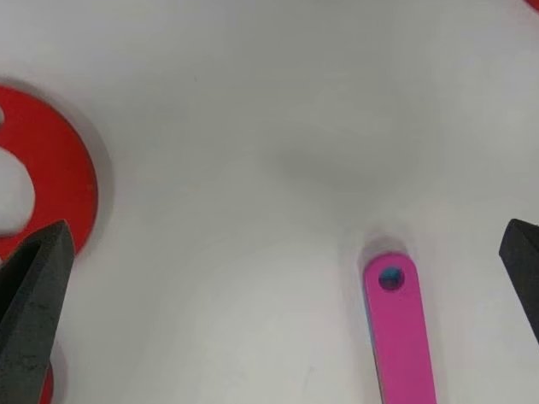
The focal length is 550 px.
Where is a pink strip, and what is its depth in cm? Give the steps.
Pixel: (389, 278)
Opposite edges: (383, 401), (434, 393)
Size in the image = √((434 - 383)² + (401 - 393)²) = 52 px
Real size ≈ 2.1 cm
Distance from the camera = focal length · real size / size in the image = 550 · 2.1 / 52 = 22.2 cm
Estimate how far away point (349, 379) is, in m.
0.223
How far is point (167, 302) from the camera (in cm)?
21.0
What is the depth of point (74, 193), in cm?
19.0
